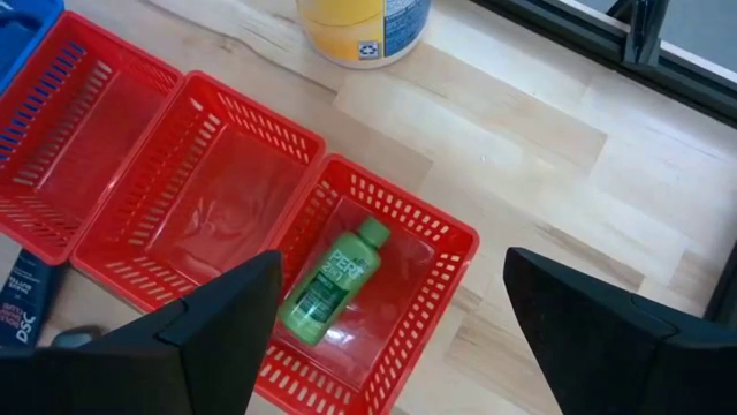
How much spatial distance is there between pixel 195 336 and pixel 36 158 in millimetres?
341

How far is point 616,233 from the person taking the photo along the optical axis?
289 mm

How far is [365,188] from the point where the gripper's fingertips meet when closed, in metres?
0.156

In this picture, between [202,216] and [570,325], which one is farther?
[202,216]

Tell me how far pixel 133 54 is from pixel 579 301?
309mm

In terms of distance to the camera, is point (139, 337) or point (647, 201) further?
point (647, 201)

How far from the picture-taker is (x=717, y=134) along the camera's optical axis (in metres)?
0.298

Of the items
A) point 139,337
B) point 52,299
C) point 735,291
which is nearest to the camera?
point 139,337

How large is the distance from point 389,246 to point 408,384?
0.339 ft

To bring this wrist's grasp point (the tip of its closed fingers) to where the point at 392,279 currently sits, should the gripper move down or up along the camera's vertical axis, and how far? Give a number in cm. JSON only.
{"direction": "down", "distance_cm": 3.7}

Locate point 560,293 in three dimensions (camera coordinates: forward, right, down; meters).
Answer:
(0.082, 0.043, 0.019)

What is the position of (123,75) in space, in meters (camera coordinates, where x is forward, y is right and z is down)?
(0.312, -0.204, -0.111)

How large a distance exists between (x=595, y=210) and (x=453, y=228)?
0.134 m

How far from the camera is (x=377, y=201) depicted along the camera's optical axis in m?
0.273

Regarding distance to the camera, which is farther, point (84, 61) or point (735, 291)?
point (84, 61)

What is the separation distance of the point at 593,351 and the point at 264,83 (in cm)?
30.8

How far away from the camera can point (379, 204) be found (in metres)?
0.277

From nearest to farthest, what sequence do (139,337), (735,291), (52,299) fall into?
(139,337)
(735,291)
(52,299)

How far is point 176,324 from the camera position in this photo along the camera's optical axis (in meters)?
0.064

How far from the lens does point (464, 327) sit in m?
0.283

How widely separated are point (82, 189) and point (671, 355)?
0.375m

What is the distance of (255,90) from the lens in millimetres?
317

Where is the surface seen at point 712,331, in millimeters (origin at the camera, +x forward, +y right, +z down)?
(61, 57, 20)

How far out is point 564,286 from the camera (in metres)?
0.081

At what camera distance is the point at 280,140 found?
28.4cm

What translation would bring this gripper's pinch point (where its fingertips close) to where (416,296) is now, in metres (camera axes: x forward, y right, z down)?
(0.172, 0.027, 0.048)

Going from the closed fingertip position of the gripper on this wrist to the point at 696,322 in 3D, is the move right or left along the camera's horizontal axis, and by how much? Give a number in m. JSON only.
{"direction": "right", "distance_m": 0.046}
